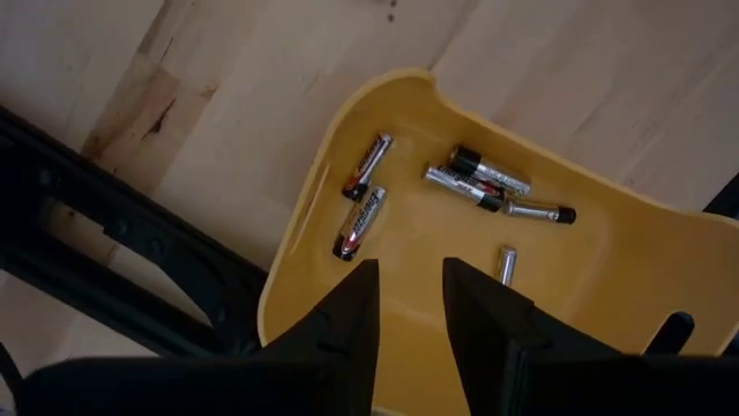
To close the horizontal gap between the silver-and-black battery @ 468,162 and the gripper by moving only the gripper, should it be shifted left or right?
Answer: right
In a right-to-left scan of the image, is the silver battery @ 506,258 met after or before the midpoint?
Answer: before
